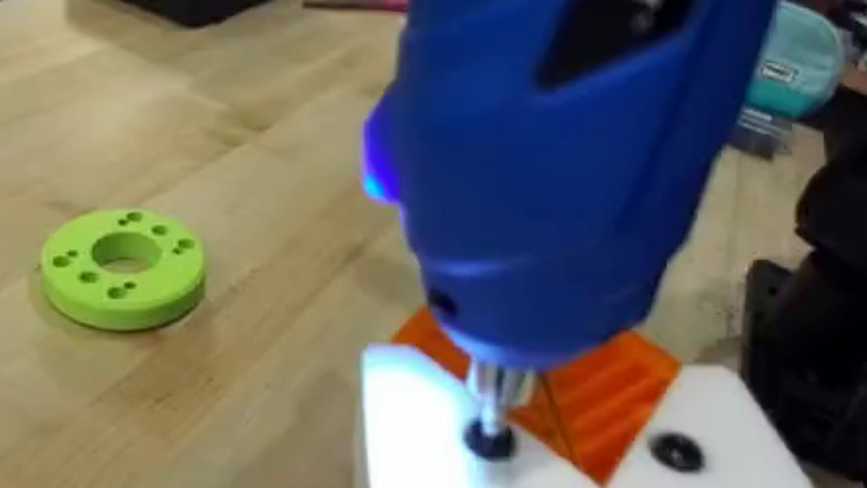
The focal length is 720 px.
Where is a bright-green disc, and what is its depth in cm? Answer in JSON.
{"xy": [124, 258], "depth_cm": 41.8}
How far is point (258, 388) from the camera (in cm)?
36.7
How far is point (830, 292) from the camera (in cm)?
40.6
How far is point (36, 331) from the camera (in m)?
0.368
